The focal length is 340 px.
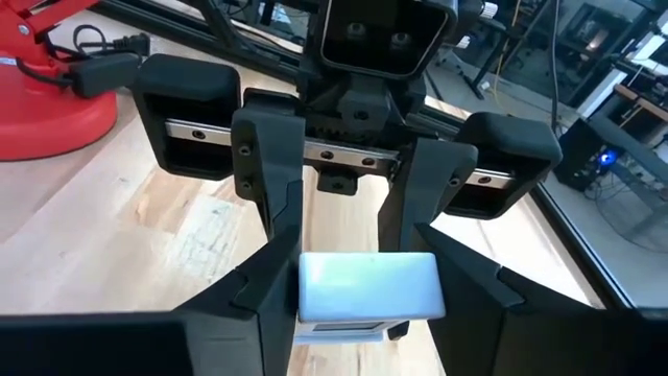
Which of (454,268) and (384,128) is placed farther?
(384,128)

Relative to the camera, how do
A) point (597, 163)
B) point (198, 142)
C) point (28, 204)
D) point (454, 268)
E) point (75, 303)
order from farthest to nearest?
point (597, 163)
point (28, 204)
point (75, 303)
point (198, 142)
point (454, 268)

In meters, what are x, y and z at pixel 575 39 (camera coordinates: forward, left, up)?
(3.794, -2.723, 1.651)

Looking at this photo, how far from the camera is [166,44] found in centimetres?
46.7

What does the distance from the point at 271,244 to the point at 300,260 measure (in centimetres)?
1.1

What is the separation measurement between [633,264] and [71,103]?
9.752 ft

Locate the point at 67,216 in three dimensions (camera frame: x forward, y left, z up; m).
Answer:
(0.230, 0.181, -0.021)

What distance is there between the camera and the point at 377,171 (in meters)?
0.171

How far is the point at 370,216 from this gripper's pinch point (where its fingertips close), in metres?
0.240

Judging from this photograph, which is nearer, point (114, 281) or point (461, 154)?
point (461, 154)

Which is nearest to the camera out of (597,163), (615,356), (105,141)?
(615,356)

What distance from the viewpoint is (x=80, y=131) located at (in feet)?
0.885

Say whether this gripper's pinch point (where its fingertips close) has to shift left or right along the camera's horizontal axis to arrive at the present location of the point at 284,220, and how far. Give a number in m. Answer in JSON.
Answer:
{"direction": "left", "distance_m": 0.029}

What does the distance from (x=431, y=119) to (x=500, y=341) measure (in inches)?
21.59

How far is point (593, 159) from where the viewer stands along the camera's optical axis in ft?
8.852

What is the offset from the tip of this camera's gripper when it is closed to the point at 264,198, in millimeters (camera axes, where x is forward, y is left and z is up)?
(27, 38, 13)

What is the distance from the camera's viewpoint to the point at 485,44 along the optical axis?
149.92 inches

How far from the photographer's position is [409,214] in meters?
0.138

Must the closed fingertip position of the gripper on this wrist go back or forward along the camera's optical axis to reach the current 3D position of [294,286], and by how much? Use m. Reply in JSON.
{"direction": "back", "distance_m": 0.019}

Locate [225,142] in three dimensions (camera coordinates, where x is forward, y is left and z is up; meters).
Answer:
(0.158, 0.050, 0.020)

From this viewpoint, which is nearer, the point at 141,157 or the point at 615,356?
the point at 615,356

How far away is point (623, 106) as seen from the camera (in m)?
2.973

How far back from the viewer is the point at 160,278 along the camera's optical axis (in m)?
0.222

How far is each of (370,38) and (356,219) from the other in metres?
0.222

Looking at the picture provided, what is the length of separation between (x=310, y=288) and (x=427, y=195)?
7.8cm

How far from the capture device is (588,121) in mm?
2838

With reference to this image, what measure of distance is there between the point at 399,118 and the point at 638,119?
12.610ft
